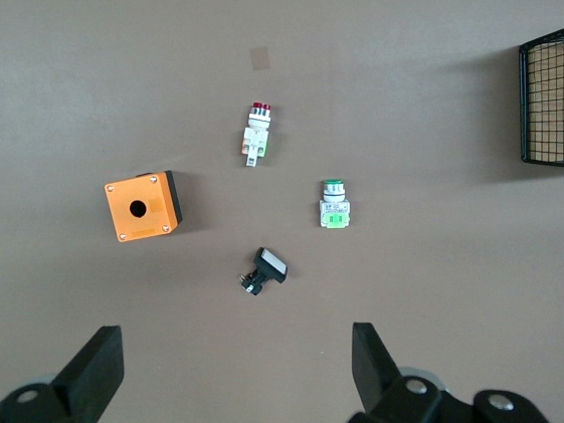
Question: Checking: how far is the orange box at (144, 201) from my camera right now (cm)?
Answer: 49.3 centimeters.

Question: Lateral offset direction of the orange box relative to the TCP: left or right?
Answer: Left.

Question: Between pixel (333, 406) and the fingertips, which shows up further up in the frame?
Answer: The fingertips.

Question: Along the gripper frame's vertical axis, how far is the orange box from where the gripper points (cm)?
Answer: Up: 1.4 centimeters.

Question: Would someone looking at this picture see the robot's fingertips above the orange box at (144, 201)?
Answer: No.

